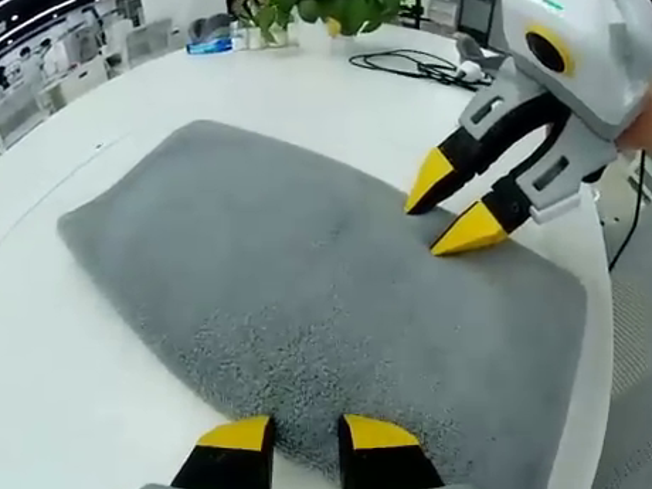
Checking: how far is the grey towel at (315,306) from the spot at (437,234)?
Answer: Approximately 9.8 centimetres.
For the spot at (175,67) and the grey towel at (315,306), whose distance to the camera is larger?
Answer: The spot at (175,67).
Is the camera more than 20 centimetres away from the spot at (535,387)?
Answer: No.
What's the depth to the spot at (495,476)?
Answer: Approximately 9.0 centimetres.
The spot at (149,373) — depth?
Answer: Approximately 12.8 centimetres.
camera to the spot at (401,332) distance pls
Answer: Approximately 14.1 centimetres.
